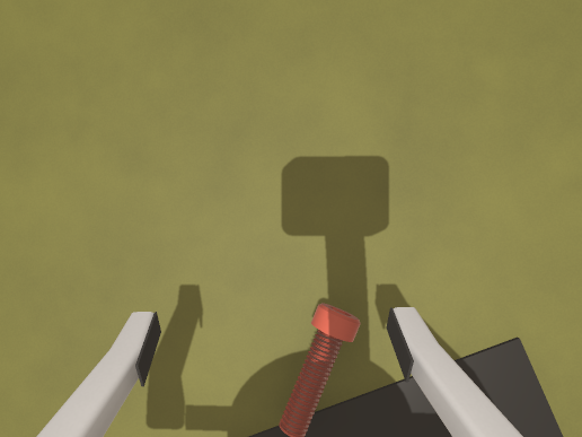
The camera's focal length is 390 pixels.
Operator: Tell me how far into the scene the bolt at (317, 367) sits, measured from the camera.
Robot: 15.4 centimeters
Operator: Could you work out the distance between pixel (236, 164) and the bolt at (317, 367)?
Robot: 9.5 centimeters
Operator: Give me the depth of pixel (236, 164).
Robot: 17.8 centimeters
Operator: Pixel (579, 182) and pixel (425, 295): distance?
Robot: 8.0 centimeters
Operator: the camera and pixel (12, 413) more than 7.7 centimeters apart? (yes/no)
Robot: Yes
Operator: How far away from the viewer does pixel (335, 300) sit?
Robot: 17.2 centimeters
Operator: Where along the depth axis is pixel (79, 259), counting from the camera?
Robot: 17.8 centimeters
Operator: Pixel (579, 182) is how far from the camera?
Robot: 17.2 centimeters
